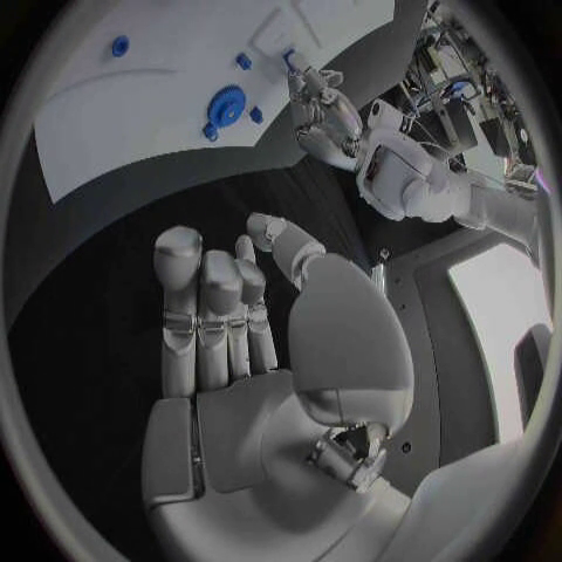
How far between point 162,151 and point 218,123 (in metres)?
0.091

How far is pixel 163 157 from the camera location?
18.5 centimetres

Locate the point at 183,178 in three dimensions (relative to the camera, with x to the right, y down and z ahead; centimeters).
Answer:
(-19.5, -16.9, 27.0)

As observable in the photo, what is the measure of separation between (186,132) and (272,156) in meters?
0.385

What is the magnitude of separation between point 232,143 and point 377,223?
3007 millimetres

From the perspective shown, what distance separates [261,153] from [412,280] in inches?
112.45

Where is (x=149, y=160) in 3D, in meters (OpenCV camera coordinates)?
(-0.194, -0.144, 0.167)

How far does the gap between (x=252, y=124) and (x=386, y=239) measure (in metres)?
3.135

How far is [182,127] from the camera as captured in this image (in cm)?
15.8

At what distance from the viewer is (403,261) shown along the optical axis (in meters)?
2.416

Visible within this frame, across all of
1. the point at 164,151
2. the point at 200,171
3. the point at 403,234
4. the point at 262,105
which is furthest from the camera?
the point at 403,234

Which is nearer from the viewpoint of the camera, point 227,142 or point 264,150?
point 227,142

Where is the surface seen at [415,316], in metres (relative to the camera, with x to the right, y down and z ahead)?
(2.013, 0.436, 1.758)

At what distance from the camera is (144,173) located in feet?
0.584

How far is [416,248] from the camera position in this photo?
2280 mm

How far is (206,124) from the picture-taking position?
0.186 metres

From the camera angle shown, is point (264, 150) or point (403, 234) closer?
point (264, 150)

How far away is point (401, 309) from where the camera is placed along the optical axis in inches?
78.58

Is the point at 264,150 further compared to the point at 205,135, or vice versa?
the point at 264,150

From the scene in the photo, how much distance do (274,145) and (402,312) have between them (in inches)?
101.35

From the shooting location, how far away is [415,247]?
227.0 centimetres

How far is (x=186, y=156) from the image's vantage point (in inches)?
8.91

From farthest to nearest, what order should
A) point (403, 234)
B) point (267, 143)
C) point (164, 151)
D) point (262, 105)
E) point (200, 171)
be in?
point (403, 234) → point (267, 143) → point (200, 171) → point (262, 105) → point (164, 151)
